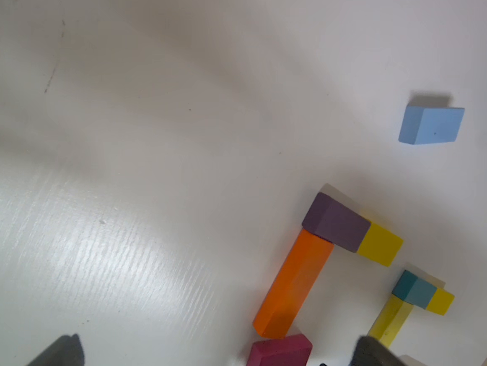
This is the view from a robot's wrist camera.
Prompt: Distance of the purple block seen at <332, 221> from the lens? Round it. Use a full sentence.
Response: The z-distance from the camera to the purple block seen at <332, 221> is 22 centimeters.

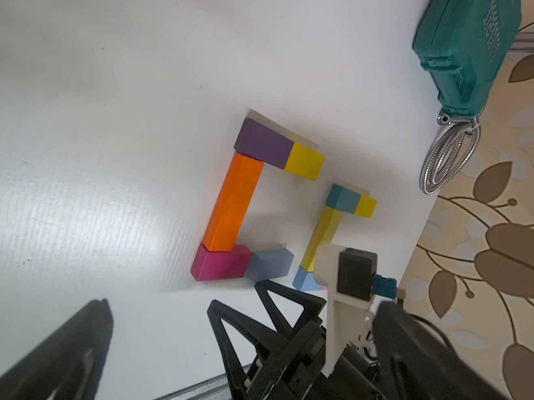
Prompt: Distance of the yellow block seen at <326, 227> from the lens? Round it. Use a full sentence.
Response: The z-distance from the camera to the yellow block seen at <326, 227> is 37 centimeters.

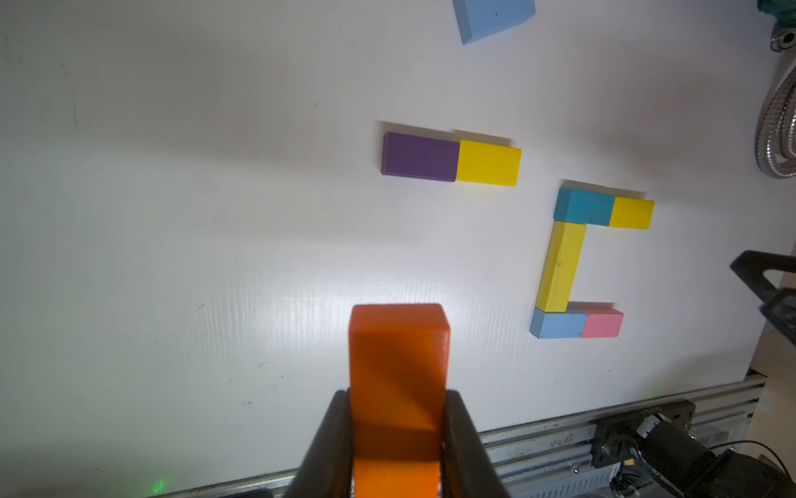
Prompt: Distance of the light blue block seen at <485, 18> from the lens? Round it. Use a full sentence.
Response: The z-distance from the camera to the light blue block seen at <485, 18> is 21 centimeters.

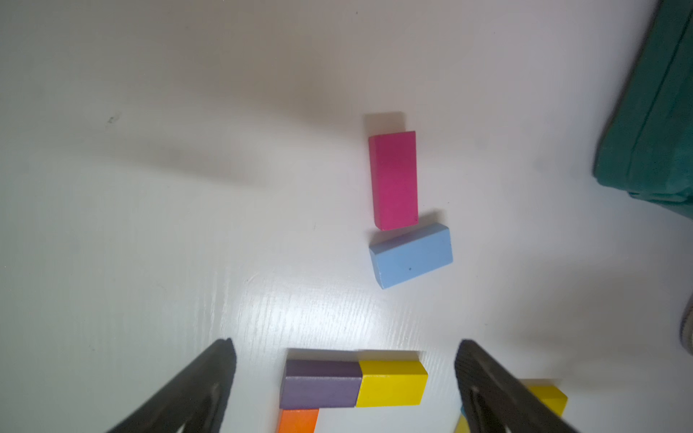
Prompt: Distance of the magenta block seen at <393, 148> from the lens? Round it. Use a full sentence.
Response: The z-distance from the camera to the magenta block seen at <393, 148> is 16 centimeters.

